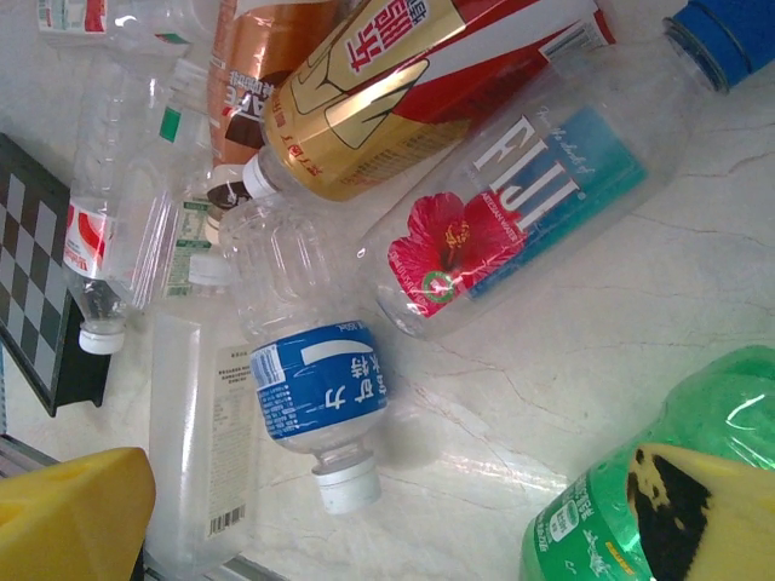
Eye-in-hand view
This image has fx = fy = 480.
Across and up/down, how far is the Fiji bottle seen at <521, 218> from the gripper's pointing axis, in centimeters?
4.6 cm to the right; 2.3 cm up
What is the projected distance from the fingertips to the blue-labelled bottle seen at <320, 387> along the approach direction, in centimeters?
10.9 cm
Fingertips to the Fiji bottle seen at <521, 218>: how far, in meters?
0.103 m
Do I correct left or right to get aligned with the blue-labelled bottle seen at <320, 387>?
left
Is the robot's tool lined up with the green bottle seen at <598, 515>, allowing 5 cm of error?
nope
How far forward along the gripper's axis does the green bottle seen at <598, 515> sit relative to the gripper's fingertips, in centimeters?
3.7 cm
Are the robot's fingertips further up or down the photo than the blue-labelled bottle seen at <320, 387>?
down
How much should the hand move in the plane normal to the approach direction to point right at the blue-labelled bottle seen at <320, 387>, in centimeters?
3.0 cm to the left; 6.3 cm down
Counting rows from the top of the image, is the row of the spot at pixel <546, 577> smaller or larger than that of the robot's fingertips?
larger
